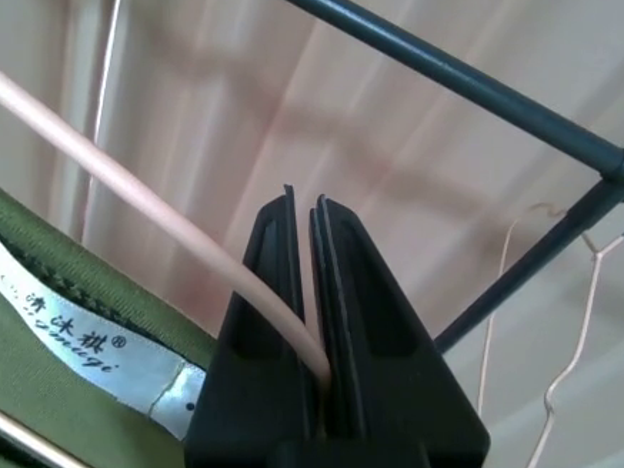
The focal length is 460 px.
**Question:** Depth to pixel (420,103), please.
[A] 65.2 centimeters [B] 39.5 centimeters [C] 14.4 centimeters [D] 23.9 centimeters
**Answer:** A

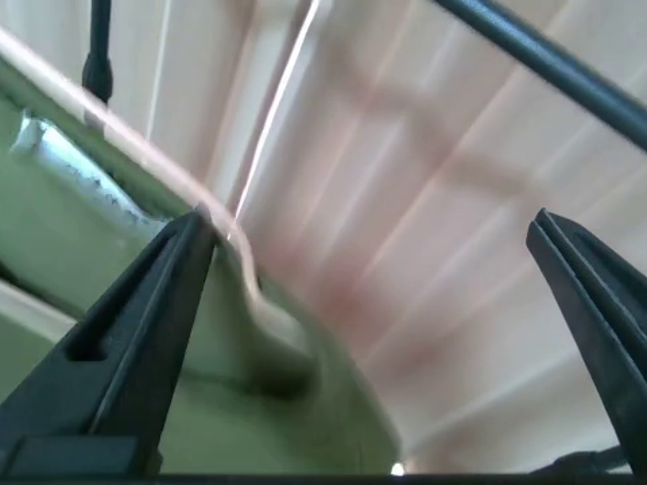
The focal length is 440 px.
**Question:** Depth to pixel (391,130), please.
[A] 96.3 centimeters [B] 144.5 centimeters [C] 42.8 centimeters [D] 64.2 centimeters
**Answer:** D

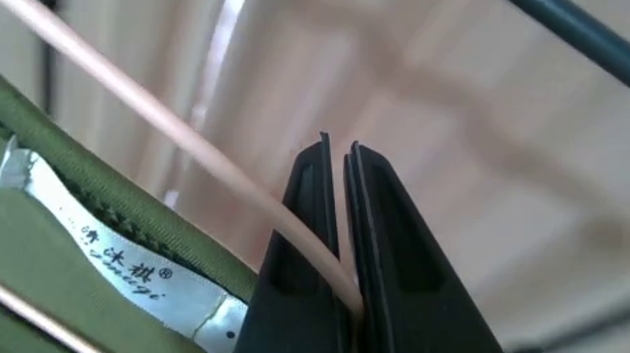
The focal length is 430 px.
**Question:** Depth to pixel (238,51), please.
[A] 72.8 centimeters [B] 34.9 centimeters [C] 16.8 centimeters
**Answer:** A

